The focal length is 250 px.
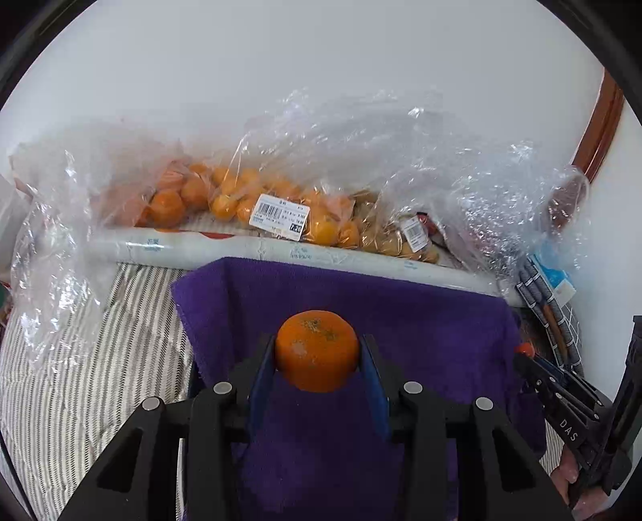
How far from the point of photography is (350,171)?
0.269 m

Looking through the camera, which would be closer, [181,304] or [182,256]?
[181,304]

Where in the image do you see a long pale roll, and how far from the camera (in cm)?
(281, 251), 20.4 cm

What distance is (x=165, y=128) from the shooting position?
22.2cm

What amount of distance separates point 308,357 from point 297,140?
0.237m

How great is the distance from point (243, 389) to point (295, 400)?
9.8 cm

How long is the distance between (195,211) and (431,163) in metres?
0.286

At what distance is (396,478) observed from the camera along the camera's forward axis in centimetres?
13.1

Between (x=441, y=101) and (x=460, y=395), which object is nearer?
(x=460, y=395)

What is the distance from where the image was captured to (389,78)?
217mm

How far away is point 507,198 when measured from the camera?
0.228 meters

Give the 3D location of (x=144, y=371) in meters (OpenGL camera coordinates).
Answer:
(-0.129, -0.070, -0.142)

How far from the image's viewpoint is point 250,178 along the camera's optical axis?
0.249m

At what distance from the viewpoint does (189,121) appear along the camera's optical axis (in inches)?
8.75

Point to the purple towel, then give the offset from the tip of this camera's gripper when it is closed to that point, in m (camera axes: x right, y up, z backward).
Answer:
(421, 333), offset (0.101, -0.018, -0.088)

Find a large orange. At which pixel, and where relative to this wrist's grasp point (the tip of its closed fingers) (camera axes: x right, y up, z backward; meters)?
(316,350), offset (0.000, 0.005, 0.030)

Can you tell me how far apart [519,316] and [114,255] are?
474mm

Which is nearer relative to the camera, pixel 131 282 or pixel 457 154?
pixel 131 282

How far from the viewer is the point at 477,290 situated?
244mm

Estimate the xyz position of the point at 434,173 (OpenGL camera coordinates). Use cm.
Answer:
(14.6, 13.0, -26.2)
